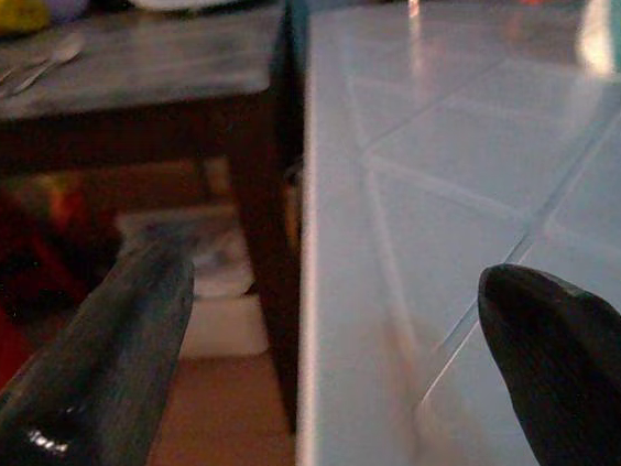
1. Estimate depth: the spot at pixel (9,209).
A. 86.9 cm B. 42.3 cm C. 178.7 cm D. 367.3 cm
A
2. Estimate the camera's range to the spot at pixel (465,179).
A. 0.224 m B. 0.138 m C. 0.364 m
A
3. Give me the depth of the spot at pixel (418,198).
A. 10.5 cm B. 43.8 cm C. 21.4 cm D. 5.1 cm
C
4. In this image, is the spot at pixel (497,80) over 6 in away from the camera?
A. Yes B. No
A
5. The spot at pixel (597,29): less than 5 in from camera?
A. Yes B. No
B
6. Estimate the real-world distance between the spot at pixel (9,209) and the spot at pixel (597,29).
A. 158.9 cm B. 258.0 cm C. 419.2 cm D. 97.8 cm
D
